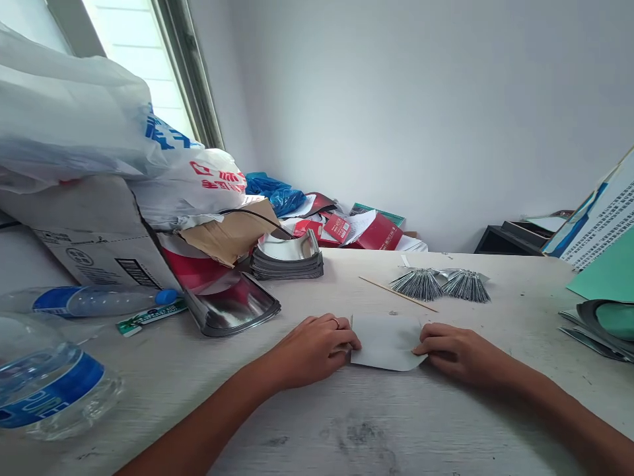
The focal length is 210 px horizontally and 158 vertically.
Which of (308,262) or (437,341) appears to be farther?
(308,262)

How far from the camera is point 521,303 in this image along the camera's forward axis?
373 mm

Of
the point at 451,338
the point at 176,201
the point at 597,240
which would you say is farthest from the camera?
the point at 597,240

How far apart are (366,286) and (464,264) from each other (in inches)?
12.29

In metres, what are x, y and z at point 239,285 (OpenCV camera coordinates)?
(-0.145, 0.122, 0.444)

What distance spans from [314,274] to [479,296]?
366 millimetres

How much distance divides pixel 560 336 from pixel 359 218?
0.930 metres

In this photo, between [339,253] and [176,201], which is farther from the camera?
[339,253]

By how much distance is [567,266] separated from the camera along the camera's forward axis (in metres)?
0.493

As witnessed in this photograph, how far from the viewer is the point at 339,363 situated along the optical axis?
0.273 metres

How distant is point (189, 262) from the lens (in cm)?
42.4

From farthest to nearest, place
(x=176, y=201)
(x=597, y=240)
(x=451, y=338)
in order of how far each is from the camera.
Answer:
(x=597, y=240)
(x=176, y=201)
(x=451, y=338)

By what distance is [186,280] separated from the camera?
16.75 inches

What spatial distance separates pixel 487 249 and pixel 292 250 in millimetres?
1334

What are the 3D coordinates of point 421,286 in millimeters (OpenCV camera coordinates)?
(222, 137, 413)

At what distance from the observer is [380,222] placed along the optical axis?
1007mm

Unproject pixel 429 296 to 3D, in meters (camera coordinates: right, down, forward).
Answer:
(0.235, 0.163, 0.401)

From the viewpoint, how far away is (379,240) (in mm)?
988

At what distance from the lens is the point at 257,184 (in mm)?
990

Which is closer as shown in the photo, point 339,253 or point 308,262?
point 308,262

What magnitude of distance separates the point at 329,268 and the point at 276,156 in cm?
89.9

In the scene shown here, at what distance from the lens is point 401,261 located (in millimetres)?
549

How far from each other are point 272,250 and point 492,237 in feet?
4.259
